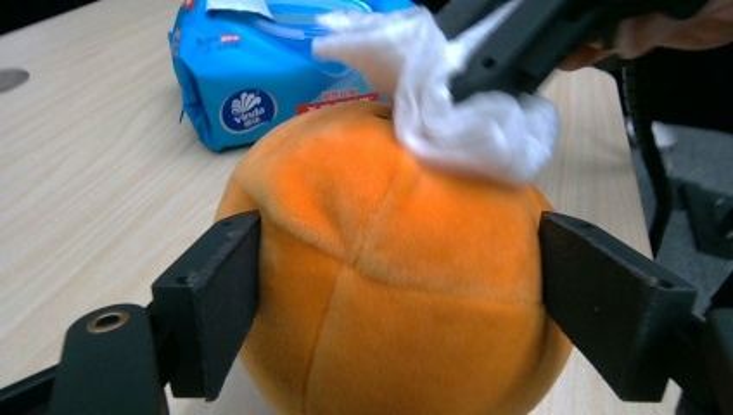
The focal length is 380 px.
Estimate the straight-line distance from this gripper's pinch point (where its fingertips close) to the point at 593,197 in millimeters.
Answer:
190

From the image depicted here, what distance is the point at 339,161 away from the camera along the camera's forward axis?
0.082 meters

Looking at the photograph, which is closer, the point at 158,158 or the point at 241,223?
the point at 241,223

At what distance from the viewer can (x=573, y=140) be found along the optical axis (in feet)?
0.940

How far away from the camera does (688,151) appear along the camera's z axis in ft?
4.350

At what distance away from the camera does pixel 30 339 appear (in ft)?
0.554

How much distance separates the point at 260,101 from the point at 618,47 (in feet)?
0.633

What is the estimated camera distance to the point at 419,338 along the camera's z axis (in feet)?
0.241

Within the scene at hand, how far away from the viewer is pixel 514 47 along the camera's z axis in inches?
3.47

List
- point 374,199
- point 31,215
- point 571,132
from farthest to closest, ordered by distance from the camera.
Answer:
point 571,132
point 31,215
point 374,199

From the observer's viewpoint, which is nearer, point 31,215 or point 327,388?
point 327,388

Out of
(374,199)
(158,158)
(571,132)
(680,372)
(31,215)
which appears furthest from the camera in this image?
(571,132)

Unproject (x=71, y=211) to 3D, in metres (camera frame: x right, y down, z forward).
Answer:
(-0.176, 0.002, 0.222)

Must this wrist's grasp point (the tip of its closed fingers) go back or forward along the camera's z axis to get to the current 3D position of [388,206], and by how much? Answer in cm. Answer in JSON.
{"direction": "back", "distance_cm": 2.8}

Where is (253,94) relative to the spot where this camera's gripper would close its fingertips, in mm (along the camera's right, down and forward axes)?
(-81, -79, 124)

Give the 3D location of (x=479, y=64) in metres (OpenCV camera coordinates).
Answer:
(0.027, -0.034, 0.088)

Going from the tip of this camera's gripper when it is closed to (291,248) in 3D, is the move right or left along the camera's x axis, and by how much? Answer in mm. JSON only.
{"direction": "left", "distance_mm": 26}

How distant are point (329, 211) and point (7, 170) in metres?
0.284

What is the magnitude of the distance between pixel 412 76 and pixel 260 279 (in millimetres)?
58

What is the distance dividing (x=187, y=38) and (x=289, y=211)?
0.673ft

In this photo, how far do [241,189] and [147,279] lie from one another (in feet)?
0.448

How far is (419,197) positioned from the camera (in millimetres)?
87

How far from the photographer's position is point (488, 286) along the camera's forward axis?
0.284 feet

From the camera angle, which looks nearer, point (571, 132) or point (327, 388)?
point (327, 388)

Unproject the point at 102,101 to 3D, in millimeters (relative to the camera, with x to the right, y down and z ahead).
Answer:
(-216, -87, 305)

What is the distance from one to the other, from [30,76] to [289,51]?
264 mm

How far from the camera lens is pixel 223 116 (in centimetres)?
24.0
